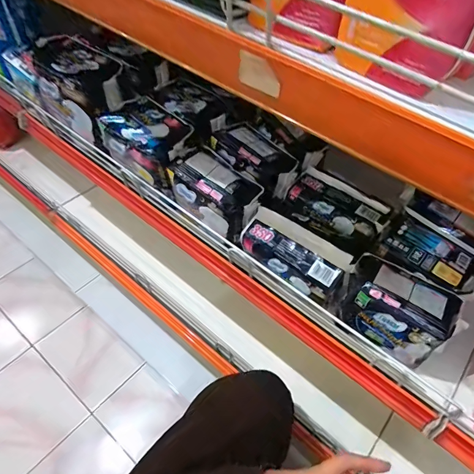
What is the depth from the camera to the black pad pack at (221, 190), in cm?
48.4
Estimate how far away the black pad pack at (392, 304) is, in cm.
41.8
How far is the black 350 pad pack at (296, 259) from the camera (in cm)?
44.6
